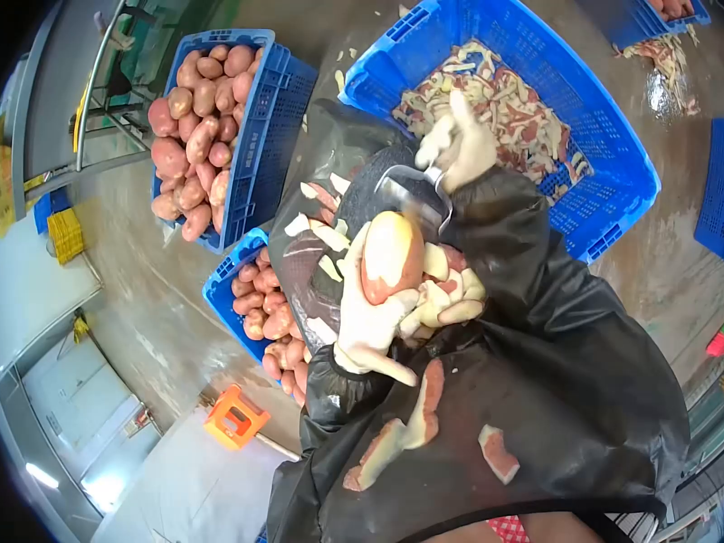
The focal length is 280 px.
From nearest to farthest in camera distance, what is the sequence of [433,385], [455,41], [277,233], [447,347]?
1. [433,385]
2. [447,347]
3. [277,233]
4. [455,41]

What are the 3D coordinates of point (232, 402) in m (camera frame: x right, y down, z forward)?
(-0.852, 0.834, 1.502)

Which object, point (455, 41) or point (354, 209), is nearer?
point (354, 209)

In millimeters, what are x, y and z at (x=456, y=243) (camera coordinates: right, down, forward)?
(113, -34, 319)

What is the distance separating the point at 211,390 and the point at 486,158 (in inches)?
88.08

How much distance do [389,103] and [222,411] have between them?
6.248 feet

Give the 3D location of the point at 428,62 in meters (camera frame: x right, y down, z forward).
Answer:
(0.152, -0.526, 0.536)

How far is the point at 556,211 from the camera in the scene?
0.586 meters

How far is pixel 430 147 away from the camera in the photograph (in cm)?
27.7

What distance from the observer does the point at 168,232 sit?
1.128 metres

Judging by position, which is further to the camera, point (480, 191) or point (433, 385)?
point (480, 191)

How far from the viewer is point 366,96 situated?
0.482 m

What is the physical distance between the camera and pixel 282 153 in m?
0.738

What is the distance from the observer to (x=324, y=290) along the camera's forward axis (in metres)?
0.429

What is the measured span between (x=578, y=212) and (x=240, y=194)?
0.840m

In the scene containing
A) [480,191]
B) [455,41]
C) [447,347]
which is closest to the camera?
[480,191]

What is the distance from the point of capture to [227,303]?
80.8 centimetres

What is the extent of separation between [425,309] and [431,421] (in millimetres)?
154

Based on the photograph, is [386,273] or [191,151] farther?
[191,151]

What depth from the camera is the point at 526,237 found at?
0.251 metres

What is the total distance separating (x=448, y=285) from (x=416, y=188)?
0.409 ft

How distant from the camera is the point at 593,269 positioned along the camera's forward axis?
64.4 cm

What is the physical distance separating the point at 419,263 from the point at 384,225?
58 mm
